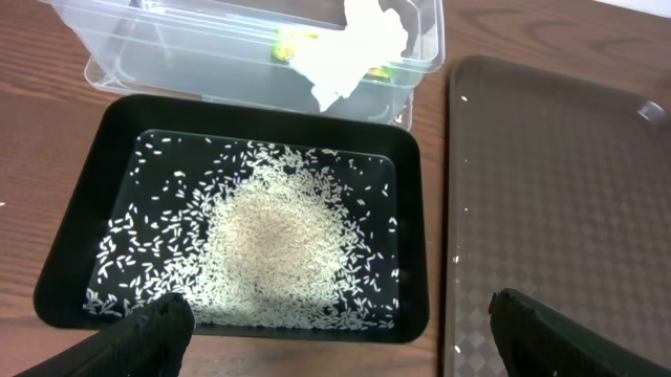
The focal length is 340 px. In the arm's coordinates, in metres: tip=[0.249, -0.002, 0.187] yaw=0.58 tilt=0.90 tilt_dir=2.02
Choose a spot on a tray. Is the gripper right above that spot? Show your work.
Tray: at (115, 136)
Where the gripper would land: (294, 331)
Offset right in the image ≈ -0.162 m
Offset up in the image ≈ 0.149 m
Image right, in the arm's axes = (cos(yaw), sin(yaw)) = (cos(0.58), sin(0.58)) = (0.836, 0.548)
Image up, in the arm's axes = (-sin(yaw), cos(yaw)) = (-0.548, 0.836)
Move = offset right × image right + offset up × image up = -0.162 × (0.836, 0.548) + 0.149 × (-0.548, 0.836) = (-0.217, 0.036) m
Target = tip + move = (0.249, -0.002) + (-0.217, 0.036) = (0.032, 0.034) m
Length of the move = √((-0.217)² + 0.036²) = 0.220 m
Lined up (within 0.02 m)? 0.220 ≥ 0.02, so no
